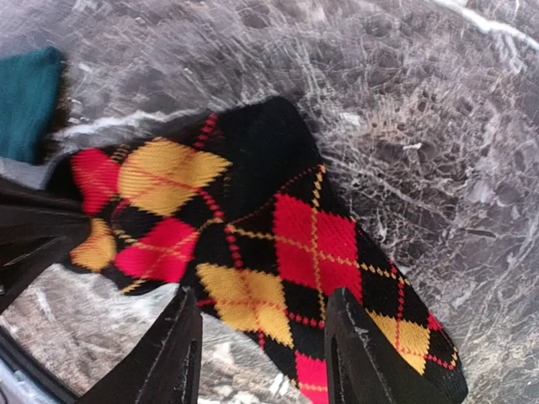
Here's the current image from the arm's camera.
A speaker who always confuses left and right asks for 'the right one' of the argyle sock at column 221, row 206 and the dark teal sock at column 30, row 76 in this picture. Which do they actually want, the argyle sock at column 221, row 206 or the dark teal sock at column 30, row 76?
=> the dark teal sock
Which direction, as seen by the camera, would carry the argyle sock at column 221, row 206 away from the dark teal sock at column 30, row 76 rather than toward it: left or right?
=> right
